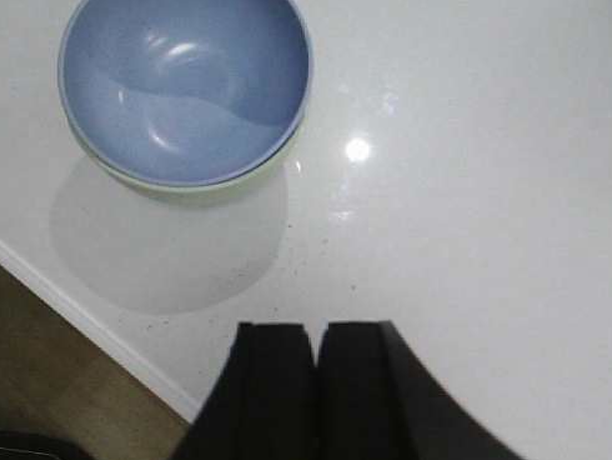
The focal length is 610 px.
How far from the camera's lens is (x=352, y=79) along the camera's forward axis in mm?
421

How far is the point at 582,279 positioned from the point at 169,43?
0.285m

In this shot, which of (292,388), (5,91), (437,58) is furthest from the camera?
(437,58)

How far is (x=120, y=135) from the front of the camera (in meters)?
0.350

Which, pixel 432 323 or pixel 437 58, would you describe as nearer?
pixel 432 323

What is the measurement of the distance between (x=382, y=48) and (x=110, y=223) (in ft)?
0.731

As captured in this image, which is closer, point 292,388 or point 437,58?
point 292,388

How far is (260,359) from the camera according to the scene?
0.101m

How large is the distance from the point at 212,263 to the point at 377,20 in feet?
0.722

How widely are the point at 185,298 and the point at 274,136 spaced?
4.14 inches

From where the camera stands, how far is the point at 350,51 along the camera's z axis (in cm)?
43.1

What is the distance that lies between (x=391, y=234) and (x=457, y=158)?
0.238 feet

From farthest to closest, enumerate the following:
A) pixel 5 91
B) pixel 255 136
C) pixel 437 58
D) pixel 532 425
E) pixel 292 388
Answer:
pixel 437 58
pixel 5 91
pixel 255 136
pixel 532 425
pixel 292 388

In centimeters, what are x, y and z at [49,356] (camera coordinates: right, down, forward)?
(-43.1, 21.2, 105.0)

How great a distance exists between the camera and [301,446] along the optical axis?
0.083 m

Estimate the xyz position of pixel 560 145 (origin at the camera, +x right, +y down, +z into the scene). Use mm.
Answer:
(168, -56, 408)

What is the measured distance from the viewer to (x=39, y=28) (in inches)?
16.61

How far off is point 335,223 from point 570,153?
0.166 meters

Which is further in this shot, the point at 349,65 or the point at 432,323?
the point at 349,65

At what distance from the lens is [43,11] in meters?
0.428

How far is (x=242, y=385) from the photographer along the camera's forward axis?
95mm

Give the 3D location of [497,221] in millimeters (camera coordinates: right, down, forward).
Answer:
(119, -5, 382)

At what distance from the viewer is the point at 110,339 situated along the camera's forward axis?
33.8 cm
